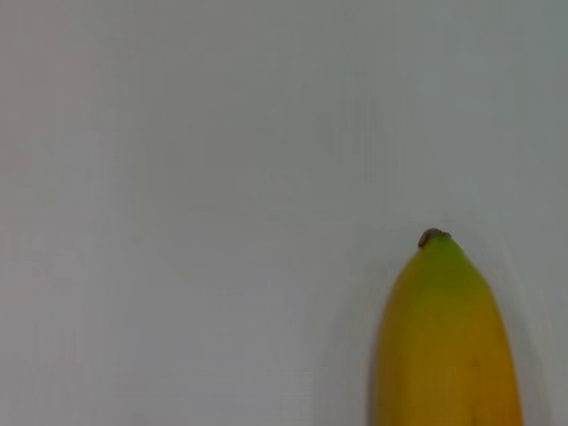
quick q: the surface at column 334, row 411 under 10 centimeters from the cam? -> nope
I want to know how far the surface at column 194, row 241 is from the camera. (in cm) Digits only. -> 22.8
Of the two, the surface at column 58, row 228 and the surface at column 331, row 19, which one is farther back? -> surface at column 331, row 19
